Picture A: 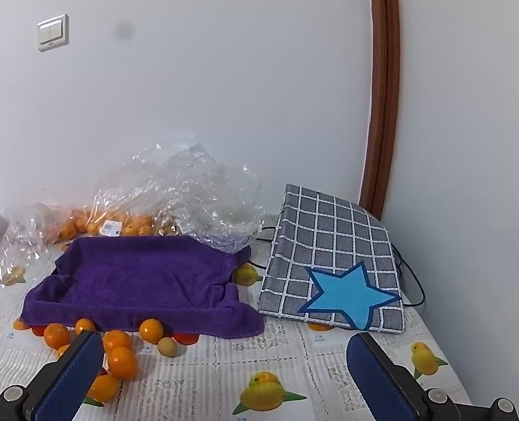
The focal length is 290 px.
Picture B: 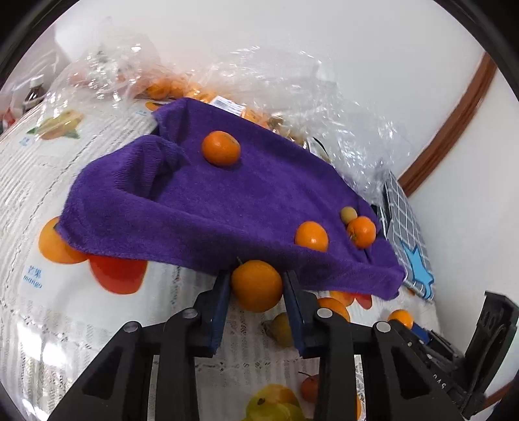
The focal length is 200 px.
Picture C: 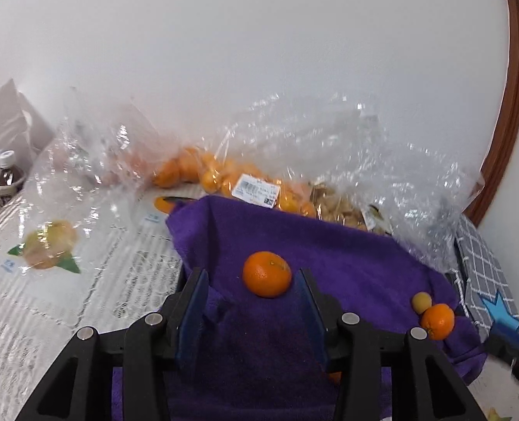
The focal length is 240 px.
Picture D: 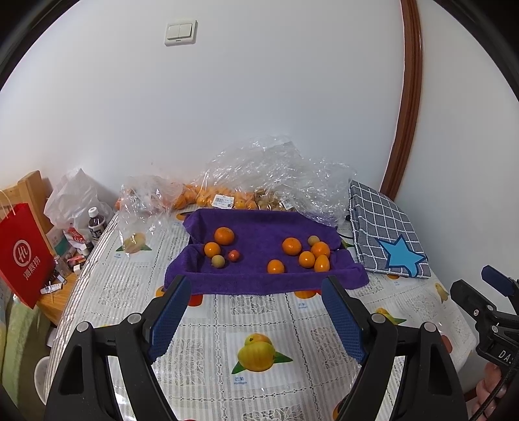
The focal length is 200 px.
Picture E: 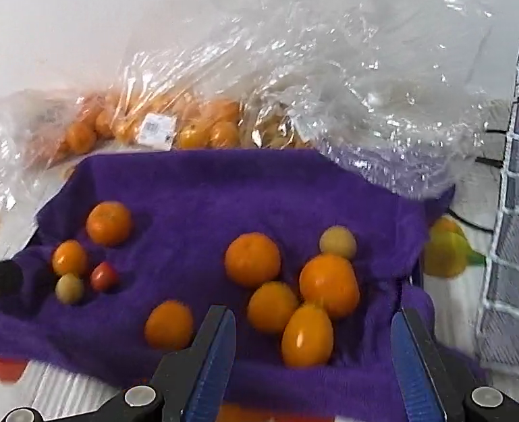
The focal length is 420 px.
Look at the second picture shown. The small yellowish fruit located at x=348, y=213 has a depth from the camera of 265 millimetres.
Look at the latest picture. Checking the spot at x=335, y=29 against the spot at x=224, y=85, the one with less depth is the spot at x=335, y=29.
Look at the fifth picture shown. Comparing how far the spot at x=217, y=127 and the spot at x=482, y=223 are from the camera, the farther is the spot at x=217, y=127.
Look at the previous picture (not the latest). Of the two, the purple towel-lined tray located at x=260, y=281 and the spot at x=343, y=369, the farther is the purple towel-lined tray located at x=260, y=281.
